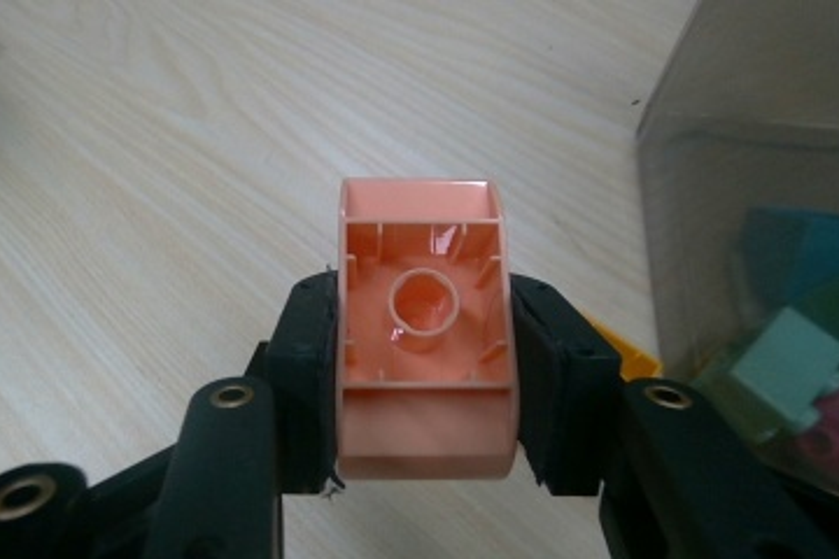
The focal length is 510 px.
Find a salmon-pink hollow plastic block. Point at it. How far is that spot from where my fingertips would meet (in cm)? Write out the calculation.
Where the fingertips would meet: pixel (414, 308), depth ≈ 11.2 cm
Salmon-pink hollow plastic block: pixel (427, 390), depth ≈ 8.7 cm
Forward = object depth − fingertip depth = 8.7 − 11.2 = -2.5 cm
Right of the fingertips ≈ 0.0 cm
Down from the fingertips ≈ 1.3 cm
Straight-line distance = √(forward² + right² + down²) = √((-2.5)² + 0.0² + 1.3²) = 2.8 cm
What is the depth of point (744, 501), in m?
0.050
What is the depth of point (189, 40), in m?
0.259
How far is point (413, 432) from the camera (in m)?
0.085
